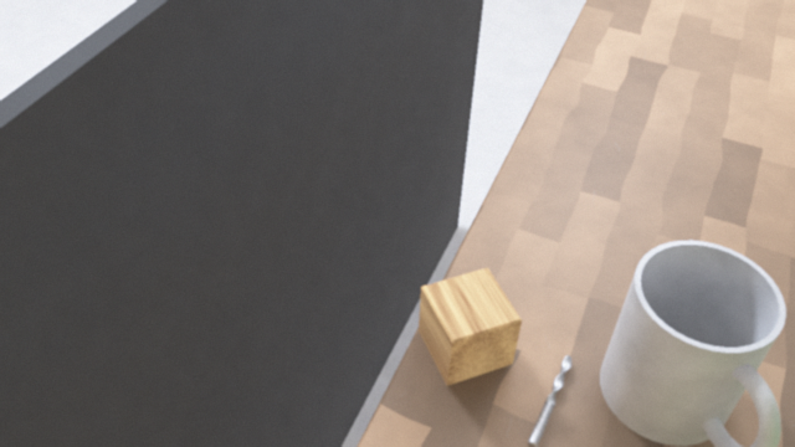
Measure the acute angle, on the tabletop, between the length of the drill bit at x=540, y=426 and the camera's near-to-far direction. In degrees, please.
around 26°

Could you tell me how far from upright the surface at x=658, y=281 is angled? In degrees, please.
around 0°

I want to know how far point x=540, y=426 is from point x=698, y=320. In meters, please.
around 0.118 metres

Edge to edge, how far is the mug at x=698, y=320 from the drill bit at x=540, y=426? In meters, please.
around 0.018 metres

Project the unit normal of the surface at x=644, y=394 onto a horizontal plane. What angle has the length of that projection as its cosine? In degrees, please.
around 0°

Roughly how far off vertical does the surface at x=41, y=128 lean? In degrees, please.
around 0°

